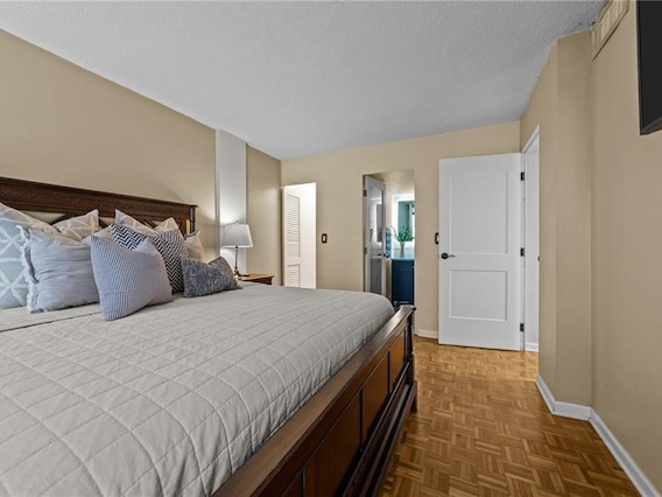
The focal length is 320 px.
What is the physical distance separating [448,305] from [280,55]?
2.85 meters

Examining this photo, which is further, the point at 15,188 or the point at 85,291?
the point at 15,188

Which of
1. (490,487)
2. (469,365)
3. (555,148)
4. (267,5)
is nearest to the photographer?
(490,487)

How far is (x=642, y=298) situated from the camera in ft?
4.76

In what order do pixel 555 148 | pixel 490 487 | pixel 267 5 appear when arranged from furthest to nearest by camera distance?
pixel 555 148, pixel 267 5, pixel 490 487

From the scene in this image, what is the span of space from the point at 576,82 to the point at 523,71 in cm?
53

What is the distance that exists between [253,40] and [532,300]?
3.38 meters

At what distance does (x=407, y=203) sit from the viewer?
5968 mm

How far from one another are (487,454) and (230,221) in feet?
10.1

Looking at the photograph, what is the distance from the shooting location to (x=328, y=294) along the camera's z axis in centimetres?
194

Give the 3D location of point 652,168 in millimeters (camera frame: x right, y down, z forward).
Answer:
(1332, -332, 1380)

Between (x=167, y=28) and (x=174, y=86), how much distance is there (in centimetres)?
73

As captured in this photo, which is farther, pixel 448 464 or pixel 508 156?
pixel 508 156

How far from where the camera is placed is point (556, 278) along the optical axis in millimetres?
2120

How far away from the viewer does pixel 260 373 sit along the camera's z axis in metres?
0.81

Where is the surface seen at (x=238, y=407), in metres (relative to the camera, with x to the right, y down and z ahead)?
(-0.20, 0.35, 0.68)

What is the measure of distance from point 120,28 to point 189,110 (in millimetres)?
1107

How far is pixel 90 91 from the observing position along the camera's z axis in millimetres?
2287

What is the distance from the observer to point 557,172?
2.11 meters

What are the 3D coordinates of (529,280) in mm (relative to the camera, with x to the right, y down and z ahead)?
(1978, 321, 3263)

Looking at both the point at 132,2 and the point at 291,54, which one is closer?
the point at 132,2

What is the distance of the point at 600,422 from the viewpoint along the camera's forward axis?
186cm

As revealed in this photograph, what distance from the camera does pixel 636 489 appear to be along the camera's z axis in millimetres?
1447
